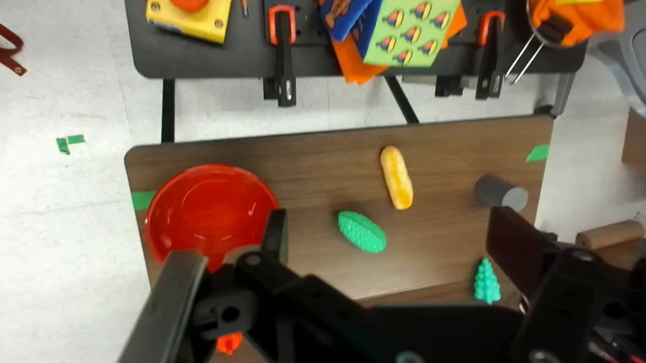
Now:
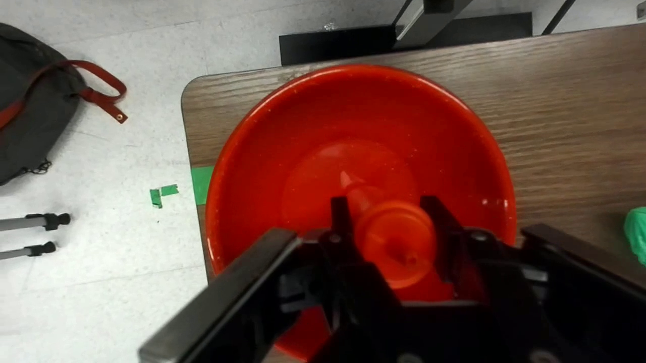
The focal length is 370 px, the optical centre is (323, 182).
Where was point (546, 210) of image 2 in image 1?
[311, 213]
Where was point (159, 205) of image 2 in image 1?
[67, 152]
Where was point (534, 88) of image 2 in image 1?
[306, 159]
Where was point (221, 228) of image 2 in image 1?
[153, 231]
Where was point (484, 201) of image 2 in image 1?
hidden
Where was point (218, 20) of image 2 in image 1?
out of view
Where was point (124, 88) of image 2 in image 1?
[20, 42]
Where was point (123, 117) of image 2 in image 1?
[22, 70]
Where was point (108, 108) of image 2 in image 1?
[5, 61]
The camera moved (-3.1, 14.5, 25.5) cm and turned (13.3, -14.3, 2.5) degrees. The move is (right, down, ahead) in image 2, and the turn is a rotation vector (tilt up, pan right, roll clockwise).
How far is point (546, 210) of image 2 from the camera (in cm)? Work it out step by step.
Match in image 1: (311, 213)
Lens distortion: small
Corrected for the turn = (311, 213) rotated by (-13.3, 14.3, -2.5) degrees = (410, 304)
Disparity in x = 410 - 546 = -136 px
Pixels from centre = 410 - 323 = 87 px
Depth = (focal length * move right - pixels from centre * move ahead) / disparity = (370 * (-3.1) - 87 * 25.5) / (-136) = (-1147 - 2218.5) / (-136) = -3365.5 / (-136) = 24.7 cm
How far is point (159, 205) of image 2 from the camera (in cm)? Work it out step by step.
Match in image 1: (67, 152)
Lens distortion: small
Corrected for the turn = (67, 152) rotated by (-13.3, 14.3, -2.5) degrees = (185, 245)
Disparity in y = 245 - 205 = 40 px
Pixels from centre = 245 - 182 = 63 px
Depth = (focal length * move down - pixels from centre * move ahead) / disparity = (370 * 14.5 - 63 * 25.5) / 40 = (5365 - 1606.5) / 40 = 3758.5 / 40 = 94.0 cm
